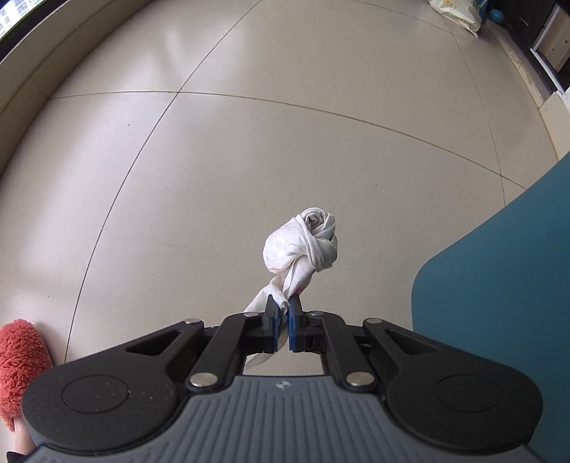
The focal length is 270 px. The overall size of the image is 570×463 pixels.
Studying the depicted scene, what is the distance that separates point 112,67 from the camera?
43.2 centimetres

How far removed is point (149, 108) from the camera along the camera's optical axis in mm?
376

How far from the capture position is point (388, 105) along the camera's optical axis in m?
0.379

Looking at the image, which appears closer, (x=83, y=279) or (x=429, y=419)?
(x=429, y=419)

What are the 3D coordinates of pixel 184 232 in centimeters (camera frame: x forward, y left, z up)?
(30.6, 11.9, 0.5)

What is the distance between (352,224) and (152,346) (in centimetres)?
27.0

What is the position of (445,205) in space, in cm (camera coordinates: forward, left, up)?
(32.1, -22.2, 4.3)

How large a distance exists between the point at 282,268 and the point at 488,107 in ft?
1.951

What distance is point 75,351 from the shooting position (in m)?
0.253

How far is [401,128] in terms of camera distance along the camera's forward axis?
36.3cm

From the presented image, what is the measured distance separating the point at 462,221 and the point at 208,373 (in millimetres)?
372

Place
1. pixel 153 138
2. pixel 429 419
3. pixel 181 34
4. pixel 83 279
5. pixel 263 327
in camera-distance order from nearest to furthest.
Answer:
pixel 429 419 → pixel 263 327 → pixel 83 279 → pixel 153 138 → pixel 181 34

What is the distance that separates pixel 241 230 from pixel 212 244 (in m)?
0.037

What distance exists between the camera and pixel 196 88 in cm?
38.8

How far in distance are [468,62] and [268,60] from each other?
532 mm

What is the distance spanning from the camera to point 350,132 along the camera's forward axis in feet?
1.166

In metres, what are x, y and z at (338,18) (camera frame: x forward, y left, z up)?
(0.483, -0.134, 0.532)

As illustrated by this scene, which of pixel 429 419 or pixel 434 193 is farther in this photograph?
pixel 434 193

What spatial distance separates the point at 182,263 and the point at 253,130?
0.204m

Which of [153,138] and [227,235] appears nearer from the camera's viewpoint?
[227,235]

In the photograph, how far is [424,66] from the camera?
1.405 feet

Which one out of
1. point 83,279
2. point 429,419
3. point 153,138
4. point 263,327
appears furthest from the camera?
point 153,138

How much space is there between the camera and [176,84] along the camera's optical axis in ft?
1.293
